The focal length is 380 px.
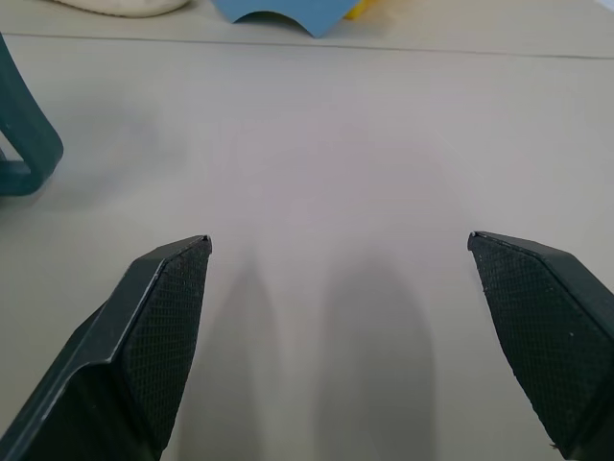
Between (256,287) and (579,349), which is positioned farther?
(256,287)

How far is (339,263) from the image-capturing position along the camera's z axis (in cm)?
13.0

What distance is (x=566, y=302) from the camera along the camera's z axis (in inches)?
2.55

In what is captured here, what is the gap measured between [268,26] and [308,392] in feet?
0.88

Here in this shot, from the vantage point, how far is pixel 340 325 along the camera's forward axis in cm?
11.6

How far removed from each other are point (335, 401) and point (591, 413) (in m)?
0.06

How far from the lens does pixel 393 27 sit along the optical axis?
0.29 metres

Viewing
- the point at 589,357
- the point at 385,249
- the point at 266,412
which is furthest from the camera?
the point at 385,249

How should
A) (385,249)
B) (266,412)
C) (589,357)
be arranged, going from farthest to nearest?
(385,249), (266,412), (589,357)

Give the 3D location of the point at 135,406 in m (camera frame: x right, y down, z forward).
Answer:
(-0.026, 0.028, 0.060)

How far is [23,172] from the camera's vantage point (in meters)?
0.13

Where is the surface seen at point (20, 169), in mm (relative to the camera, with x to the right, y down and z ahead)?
(-98, -21, 131)

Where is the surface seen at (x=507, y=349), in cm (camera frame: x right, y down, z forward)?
(4.6, 2.6, 8.3)

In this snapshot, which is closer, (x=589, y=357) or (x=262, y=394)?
(x=589, y=357)

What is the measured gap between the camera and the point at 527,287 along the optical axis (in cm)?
7.6

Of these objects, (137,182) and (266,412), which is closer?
(266,412)

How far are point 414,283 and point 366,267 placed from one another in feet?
0.05

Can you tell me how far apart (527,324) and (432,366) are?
37mm

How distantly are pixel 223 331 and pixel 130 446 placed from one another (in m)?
0.05

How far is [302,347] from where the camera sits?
11.1 cm

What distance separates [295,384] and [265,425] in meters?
0.01

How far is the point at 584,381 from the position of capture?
2.39 inches

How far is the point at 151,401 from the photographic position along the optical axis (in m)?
0.06
